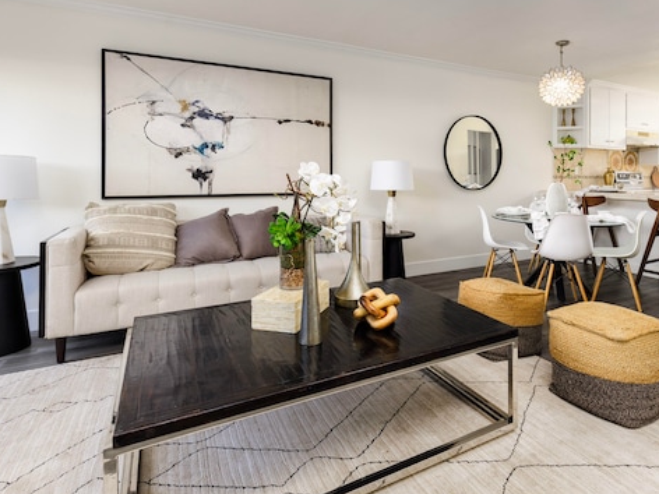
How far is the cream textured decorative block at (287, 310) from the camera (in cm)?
185.4
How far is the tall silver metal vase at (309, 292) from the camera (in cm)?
167.6
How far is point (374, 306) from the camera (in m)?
1.850
